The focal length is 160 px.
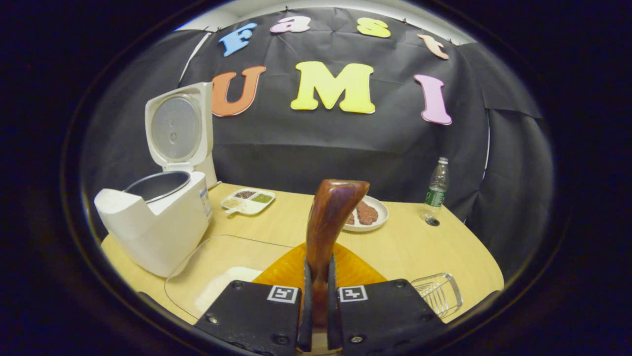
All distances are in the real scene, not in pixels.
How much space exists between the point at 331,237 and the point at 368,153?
1.943ft

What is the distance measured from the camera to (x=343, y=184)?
0.084m

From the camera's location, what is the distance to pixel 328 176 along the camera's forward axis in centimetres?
65.9

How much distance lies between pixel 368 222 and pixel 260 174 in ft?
1.686

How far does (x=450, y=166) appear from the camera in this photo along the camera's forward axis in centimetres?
58.9

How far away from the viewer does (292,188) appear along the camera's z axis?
2.254 ft

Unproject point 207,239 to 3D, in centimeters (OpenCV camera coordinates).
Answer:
(-25.9, 15.6, 27.6)

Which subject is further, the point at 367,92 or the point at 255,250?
the point at 367,92

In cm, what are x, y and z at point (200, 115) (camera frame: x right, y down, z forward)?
(-23.6, -14.8, 22.5)

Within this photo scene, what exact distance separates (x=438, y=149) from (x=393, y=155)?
258mm

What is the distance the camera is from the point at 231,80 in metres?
0.541

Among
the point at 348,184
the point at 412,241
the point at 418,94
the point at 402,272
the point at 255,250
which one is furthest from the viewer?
the point at 418,94

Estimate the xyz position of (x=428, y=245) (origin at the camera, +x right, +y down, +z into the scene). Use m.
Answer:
(0.277, 0.183, 0.289)

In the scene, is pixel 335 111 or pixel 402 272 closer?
pixel 402 272

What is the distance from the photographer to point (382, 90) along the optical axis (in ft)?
1.760

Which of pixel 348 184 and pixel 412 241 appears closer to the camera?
pixel 348 184

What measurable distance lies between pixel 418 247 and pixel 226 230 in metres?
0.476

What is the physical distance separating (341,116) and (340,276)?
628 mm

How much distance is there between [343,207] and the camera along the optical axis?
0.082 meters

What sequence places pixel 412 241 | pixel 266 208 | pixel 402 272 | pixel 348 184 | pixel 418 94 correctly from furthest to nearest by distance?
1. pixel 418 94
2. pixel 266 208
3. pixel 412 241
4. pixel 402 272
5. pixel 348 184

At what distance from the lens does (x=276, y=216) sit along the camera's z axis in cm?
42.1

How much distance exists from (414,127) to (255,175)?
30.10 inches

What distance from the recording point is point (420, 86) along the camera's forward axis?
0.493 m
